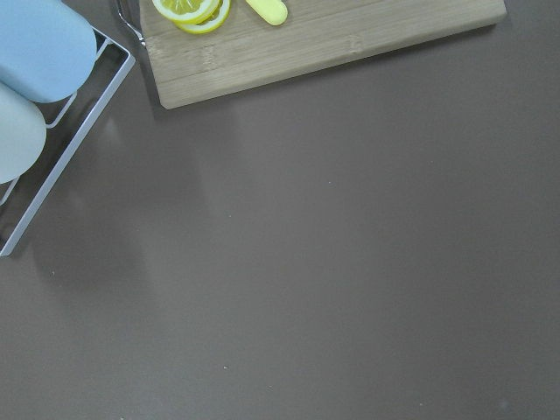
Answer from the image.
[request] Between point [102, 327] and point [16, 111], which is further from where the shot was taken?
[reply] point [102, 327]
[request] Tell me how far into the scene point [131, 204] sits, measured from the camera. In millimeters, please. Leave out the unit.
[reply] 387
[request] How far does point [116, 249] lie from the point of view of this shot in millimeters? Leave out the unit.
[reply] 387
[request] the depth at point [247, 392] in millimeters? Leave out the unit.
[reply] 385
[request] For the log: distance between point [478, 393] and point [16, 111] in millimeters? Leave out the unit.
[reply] 453
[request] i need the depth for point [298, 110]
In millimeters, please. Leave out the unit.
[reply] 386
